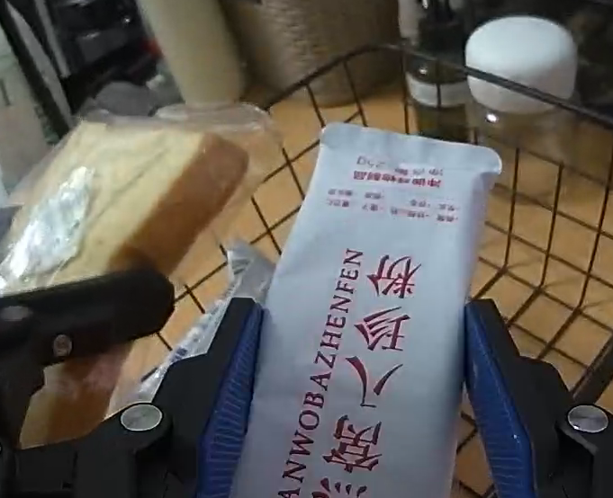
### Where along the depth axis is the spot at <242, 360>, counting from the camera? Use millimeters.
Looks like 104 millimeters.

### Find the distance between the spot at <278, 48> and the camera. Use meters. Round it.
Its depth is about 0.45 meters.

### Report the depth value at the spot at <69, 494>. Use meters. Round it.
Approximately 0.07 meters.

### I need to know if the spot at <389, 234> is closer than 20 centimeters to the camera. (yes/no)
Yes

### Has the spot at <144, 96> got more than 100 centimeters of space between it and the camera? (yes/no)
No

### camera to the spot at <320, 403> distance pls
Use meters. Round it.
Maybe 0.11 meters.

